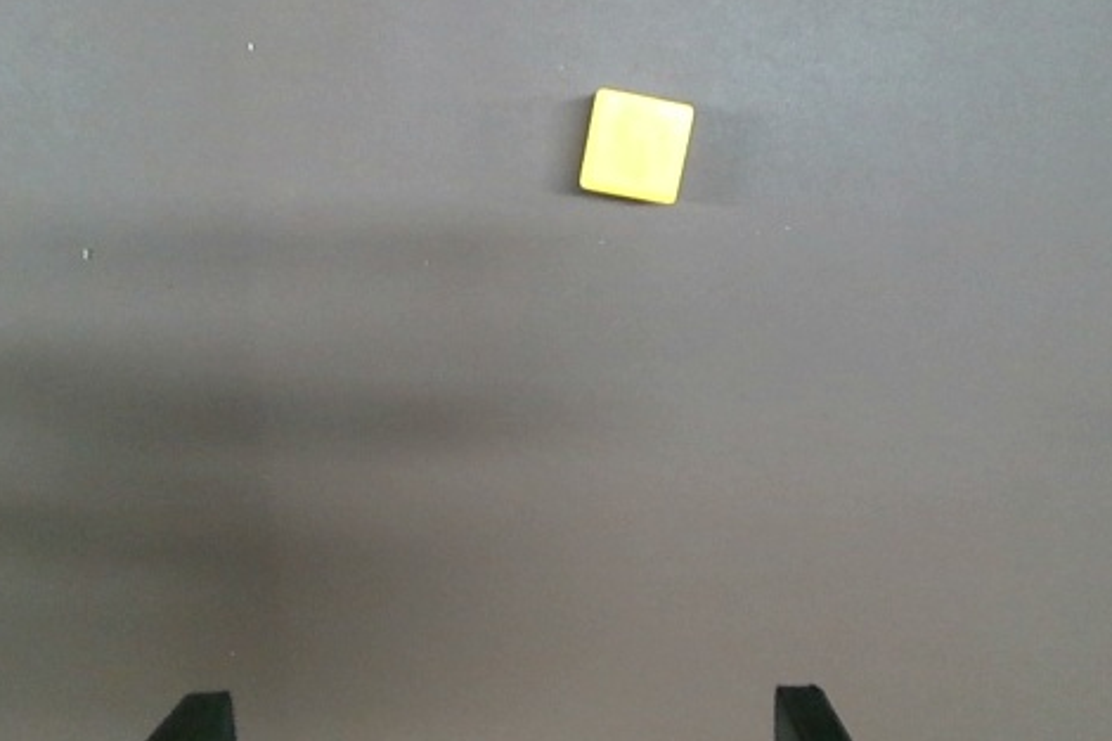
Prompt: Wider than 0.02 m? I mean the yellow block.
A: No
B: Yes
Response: B

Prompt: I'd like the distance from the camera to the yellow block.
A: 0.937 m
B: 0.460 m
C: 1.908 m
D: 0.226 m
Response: B

